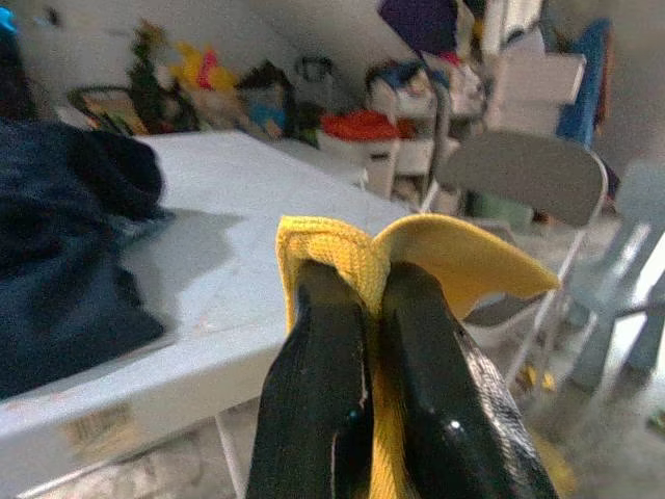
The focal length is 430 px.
Q: What's the depth of the spot at pixel (399,284) in this frame?
1) 138 mm
2) 80 mm
A: 2
Q: What's the depth of the spot at pixel (212,209) in this frame?
1) 539 mm
2) 1121 mm
3) 2329 mm
A: 1
Q: What's the depth of the spot at pixel (646,304) in this frame?
1) 1200 mm
2) 574 mm
A: 1
Q: What's the depth of the spot at pixel (590,215) in this frame?
1) 2013 mm
2) 929 mm
A: 2
Q: What's the depth of the spot at pixel (414,260) in this frame?
1) 58 mm
2) 95 mm
A: 2
